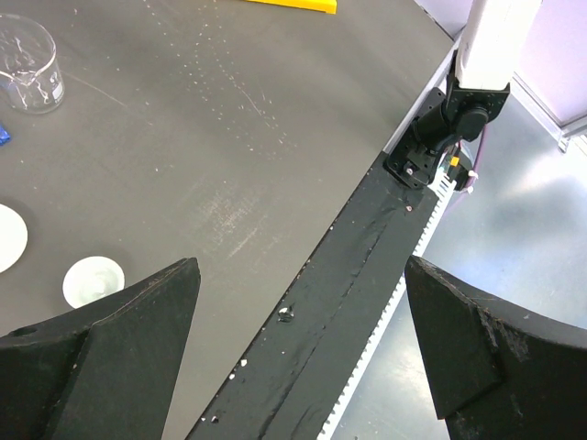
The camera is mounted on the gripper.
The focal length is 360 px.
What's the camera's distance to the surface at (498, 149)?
roughly 624 mm
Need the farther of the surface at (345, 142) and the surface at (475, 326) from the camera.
the surface at (345, 142)
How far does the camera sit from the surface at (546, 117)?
roughly 704 mm
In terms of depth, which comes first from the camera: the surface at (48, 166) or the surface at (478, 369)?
the surface at (478, 369)
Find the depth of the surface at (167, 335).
roughly 115 mm
